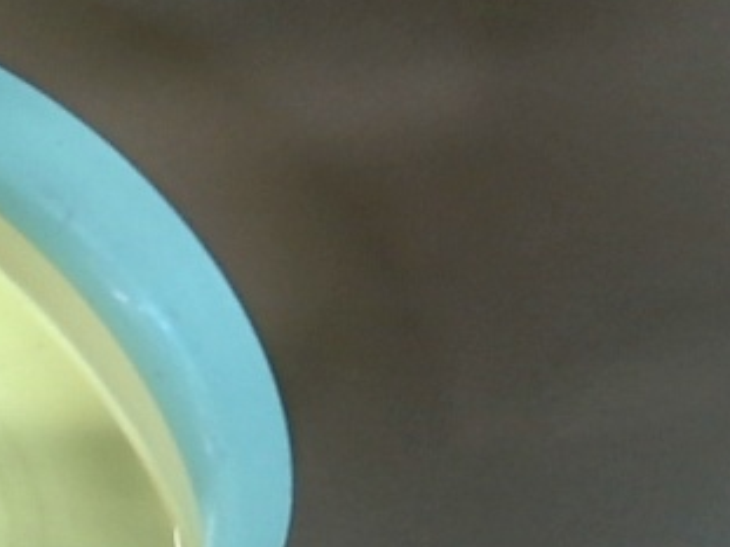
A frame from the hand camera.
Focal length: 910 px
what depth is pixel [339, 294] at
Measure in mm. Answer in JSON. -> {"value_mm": 169}
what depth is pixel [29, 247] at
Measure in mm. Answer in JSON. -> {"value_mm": 133}
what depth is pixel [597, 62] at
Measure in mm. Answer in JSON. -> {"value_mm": 143}
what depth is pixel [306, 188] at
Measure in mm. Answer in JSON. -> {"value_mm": 161}
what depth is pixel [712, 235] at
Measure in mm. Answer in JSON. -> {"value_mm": 151}
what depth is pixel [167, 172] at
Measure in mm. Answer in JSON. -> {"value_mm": 164}
